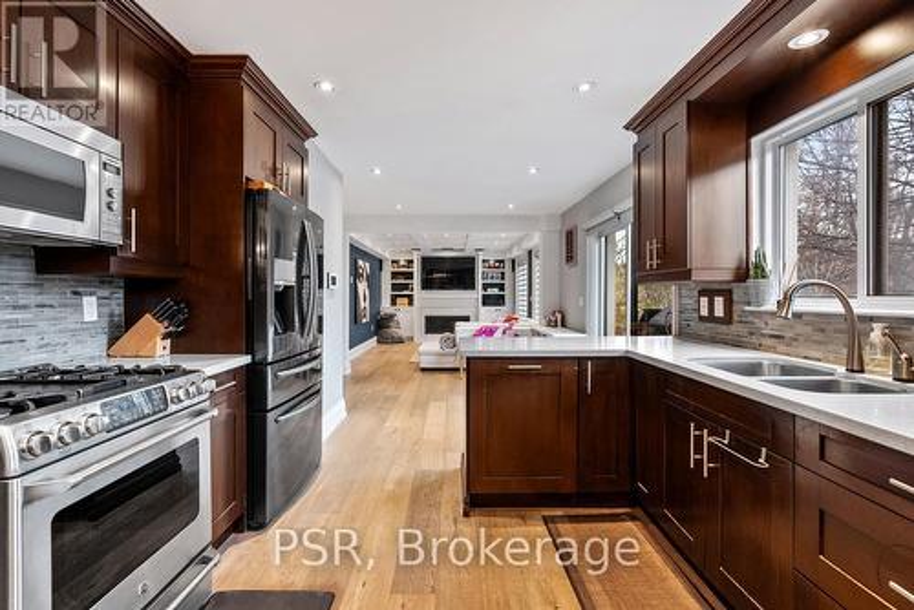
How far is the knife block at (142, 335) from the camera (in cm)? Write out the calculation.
Edge pixels: (108, 349), (170, 349)
Real size: about 28.7 cm
Apparent size = 170 - 108 = 62 px
Focal length: about 510 px
Depth = focal length * real size / apparent size = 510 * 28.7 / 62 = 236.1 cm
